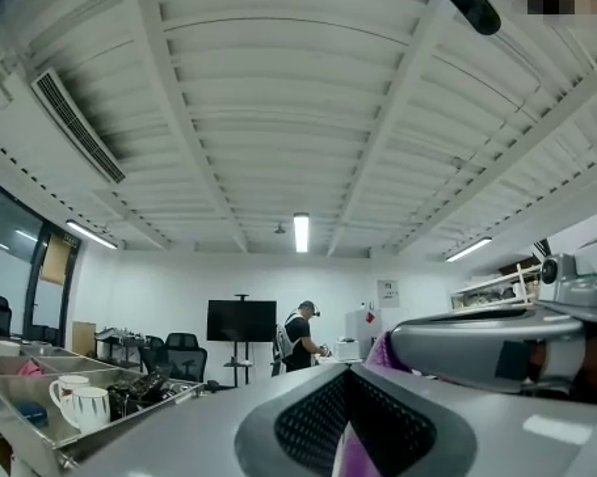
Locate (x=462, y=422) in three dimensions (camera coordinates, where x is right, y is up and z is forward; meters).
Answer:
(0.047, -0.056, 0.031)

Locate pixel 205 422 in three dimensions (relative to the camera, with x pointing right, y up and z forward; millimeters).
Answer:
(-36, -60, 50)

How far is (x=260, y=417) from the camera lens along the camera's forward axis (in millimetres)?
52

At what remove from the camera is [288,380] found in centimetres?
7.9

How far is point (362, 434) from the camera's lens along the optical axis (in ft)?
0.231

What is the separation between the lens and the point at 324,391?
72 millimetres

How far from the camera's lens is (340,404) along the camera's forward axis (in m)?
0.079

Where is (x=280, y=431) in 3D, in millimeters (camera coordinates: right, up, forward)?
(-10, -63, 49)

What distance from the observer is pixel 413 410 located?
0.147 ft

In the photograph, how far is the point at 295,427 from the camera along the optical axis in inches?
2.19

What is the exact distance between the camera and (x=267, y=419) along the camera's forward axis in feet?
0.167

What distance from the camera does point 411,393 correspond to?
0.054m
